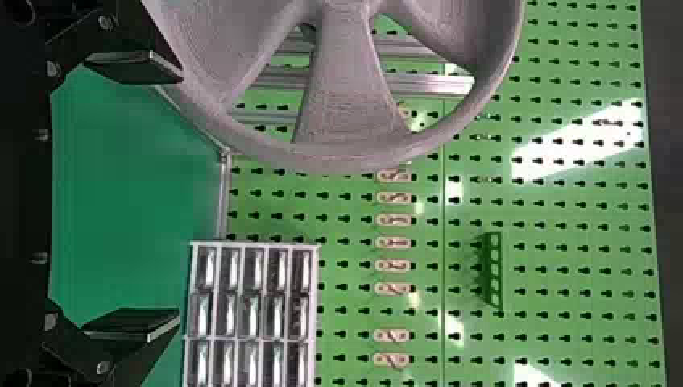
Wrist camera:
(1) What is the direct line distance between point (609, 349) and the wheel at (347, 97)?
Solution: The distance is about 88.2 centimeters.
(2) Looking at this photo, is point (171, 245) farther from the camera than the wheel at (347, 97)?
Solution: Yes.
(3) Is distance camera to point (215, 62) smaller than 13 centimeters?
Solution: No.
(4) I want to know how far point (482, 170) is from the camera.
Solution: About 80.1 centimeters.
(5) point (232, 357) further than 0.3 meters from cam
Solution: Yes.
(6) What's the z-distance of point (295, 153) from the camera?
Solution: It's 22.5 centimeters away.
